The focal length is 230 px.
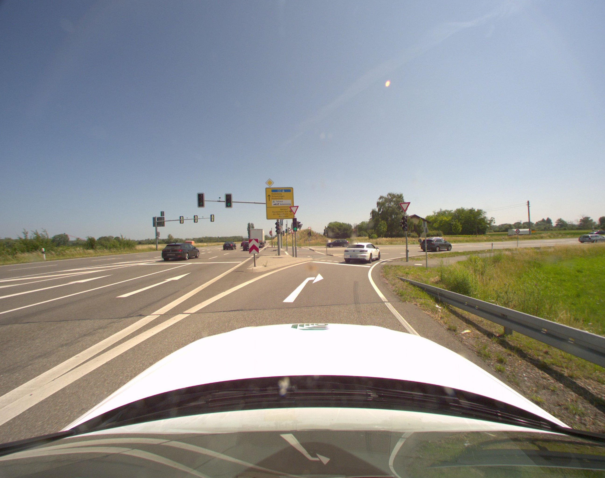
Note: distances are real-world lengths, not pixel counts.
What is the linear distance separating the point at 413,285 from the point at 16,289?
1318 centimetres

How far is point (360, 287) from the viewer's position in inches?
289

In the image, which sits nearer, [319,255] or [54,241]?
[319,255]

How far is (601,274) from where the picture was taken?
1527cm

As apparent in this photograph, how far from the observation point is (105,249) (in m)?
31.4

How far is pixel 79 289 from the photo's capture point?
24.2 feet

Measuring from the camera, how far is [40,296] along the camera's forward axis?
258 inches

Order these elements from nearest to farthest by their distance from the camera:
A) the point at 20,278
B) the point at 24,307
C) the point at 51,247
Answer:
the point at 24,307
the point at 20,278
the point at 51,247

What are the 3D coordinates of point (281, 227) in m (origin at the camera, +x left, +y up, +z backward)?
(5.00, 1.96, -44.29)

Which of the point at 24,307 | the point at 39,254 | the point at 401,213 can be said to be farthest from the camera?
the point at 401,213

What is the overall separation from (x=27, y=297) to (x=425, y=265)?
59.5 feet

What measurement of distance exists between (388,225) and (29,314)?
76.3 meters

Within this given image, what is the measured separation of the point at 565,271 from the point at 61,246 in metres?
47.7

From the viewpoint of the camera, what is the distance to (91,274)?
1094cm

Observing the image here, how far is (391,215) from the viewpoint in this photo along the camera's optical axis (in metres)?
71.5

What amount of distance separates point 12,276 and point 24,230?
61.1 ft

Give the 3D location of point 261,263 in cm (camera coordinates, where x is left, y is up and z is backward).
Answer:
(279, -154, -1383)

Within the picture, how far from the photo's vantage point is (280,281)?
28.3ft

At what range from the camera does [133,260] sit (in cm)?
1889

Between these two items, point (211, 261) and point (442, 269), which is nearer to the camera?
point (442, 269)

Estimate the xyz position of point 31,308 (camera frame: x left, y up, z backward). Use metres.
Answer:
(6.54, -1.65, -5.38)

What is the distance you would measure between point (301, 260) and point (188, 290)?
10.6 m
